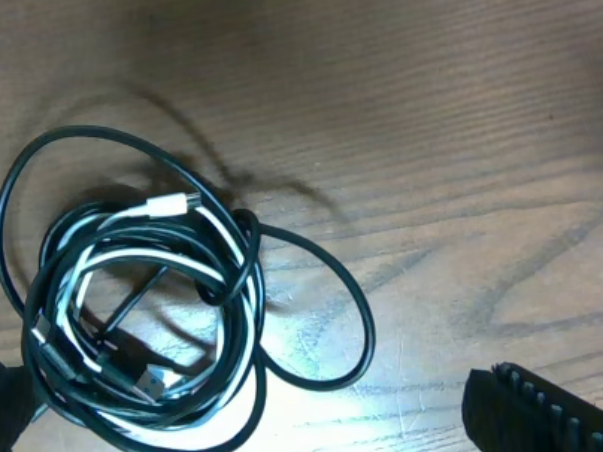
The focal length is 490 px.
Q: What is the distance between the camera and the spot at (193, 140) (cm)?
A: about 23.4cm
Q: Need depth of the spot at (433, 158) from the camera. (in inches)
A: about 10.0in
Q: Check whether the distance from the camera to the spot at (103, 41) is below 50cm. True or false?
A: true
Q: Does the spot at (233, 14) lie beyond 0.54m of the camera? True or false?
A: false
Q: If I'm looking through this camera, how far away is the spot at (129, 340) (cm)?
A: about 23.9cm
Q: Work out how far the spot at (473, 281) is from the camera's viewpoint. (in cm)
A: about 26.2cm
